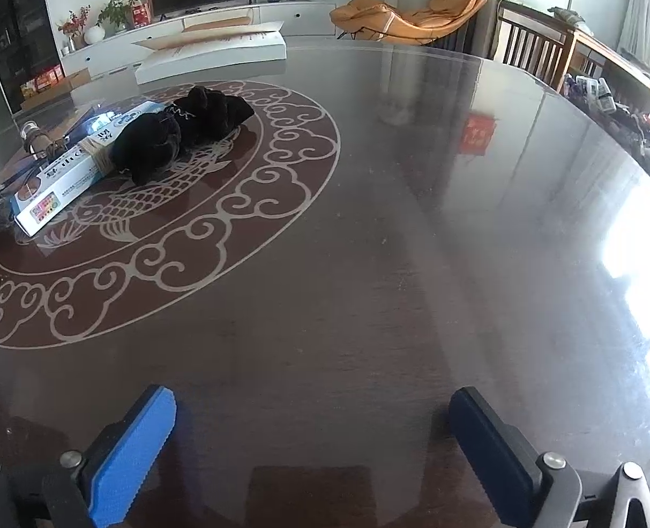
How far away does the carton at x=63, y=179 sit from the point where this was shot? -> 16.9 cm
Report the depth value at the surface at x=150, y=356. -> 12.3 cm
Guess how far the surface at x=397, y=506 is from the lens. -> 9.0 cm
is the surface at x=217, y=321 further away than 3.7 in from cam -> yep
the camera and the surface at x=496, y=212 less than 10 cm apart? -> nope
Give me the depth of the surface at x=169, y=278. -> 14.9 cm
